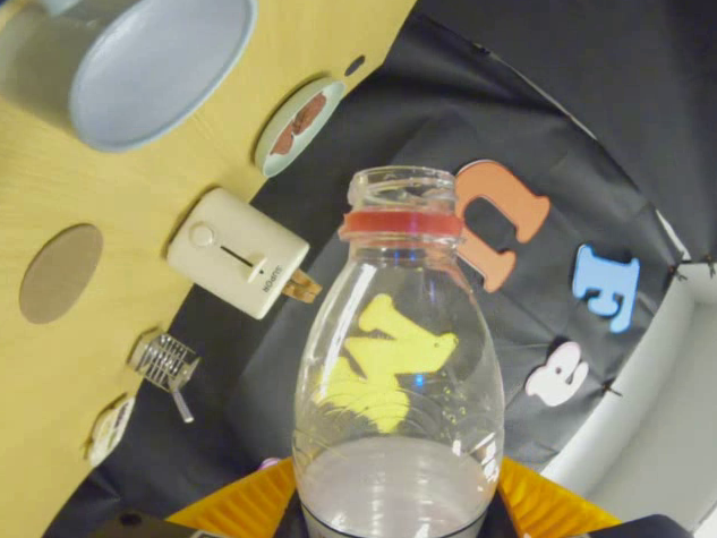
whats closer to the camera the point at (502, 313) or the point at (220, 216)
point at (220, 216)
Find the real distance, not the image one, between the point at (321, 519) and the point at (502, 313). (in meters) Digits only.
0.97
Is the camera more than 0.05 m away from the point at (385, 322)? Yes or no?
yes
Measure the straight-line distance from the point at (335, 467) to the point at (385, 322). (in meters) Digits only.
0.04
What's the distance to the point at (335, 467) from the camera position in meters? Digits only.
0.08
